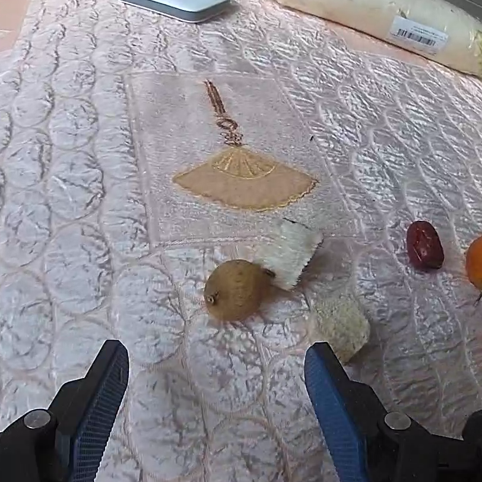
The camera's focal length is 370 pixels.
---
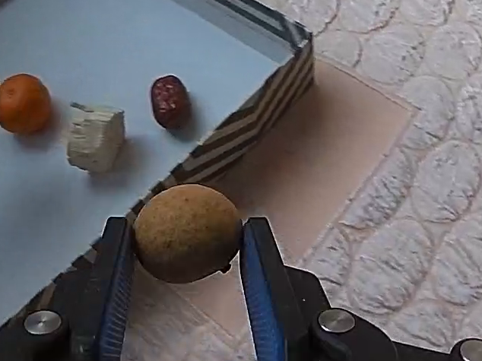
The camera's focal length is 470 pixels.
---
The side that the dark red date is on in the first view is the right.
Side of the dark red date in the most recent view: left.
